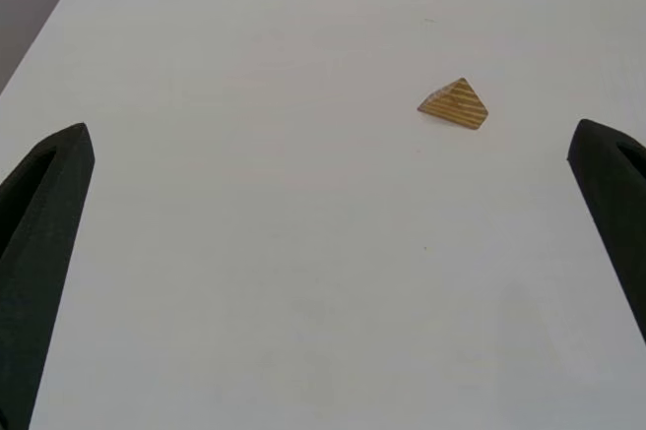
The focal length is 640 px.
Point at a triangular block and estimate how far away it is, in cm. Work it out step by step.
Location: (453, 102)
Edge pixels: (435, 92), (487, 110)
Size in the image = √((487 - 435)² + (110 - 92)²) = 55 px
Real size ≈ 4.1 cm
Depth = focal length · real size / size in the image = 640 · 4.1 / 55 = 47.7 cm
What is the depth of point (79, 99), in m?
0.514
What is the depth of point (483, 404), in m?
0.304
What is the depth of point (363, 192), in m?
0.420
